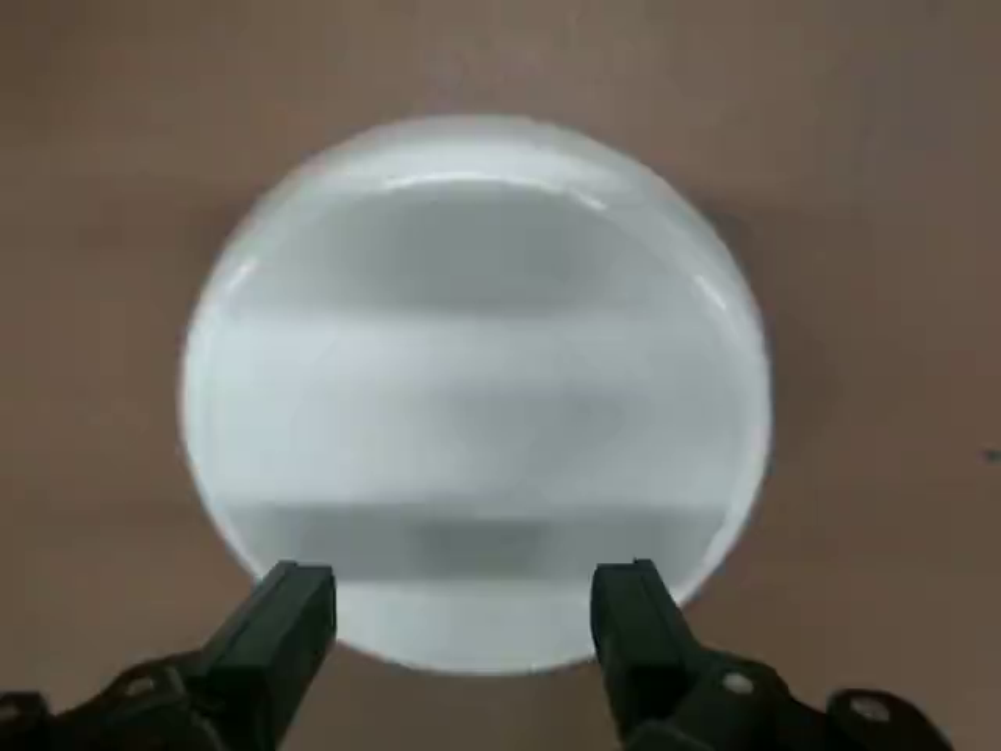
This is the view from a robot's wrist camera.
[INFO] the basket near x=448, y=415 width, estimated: Basket not found
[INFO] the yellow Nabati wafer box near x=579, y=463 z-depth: No yellow Nabati wafer box visible
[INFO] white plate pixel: x=479, y=391
